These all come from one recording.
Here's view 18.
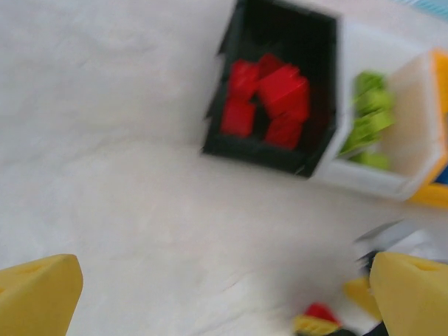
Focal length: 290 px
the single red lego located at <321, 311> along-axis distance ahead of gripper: 12 cm
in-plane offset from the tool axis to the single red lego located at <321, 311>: Right by 9 cm; down by 18 cm
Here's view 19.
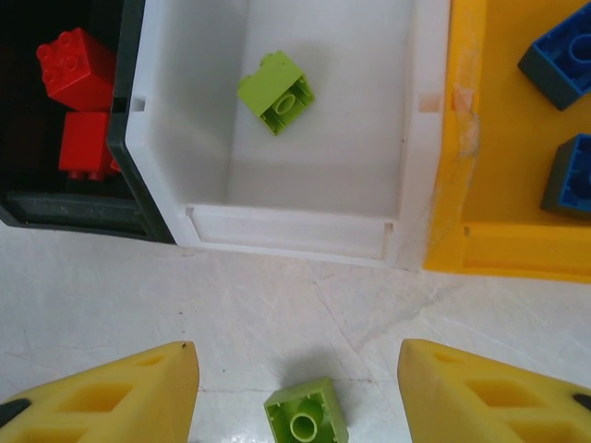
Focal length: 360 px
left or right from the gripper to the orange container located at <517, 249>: Right
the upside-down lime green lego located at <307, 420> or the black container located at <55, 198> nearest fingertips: The upside-down lime green lego
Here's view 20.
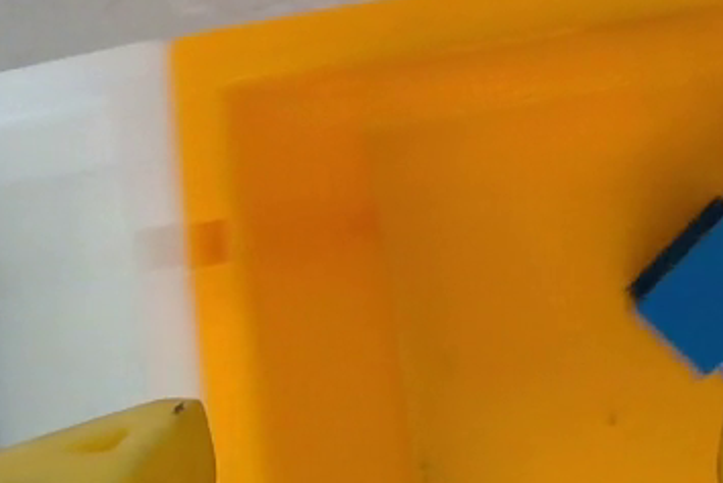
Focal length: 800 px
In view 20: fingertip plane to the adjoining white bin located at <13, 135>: 7 cm
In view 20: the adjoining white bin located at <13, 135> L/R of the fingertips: Left
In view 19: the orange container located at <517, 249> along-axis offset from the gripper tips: 5 cm
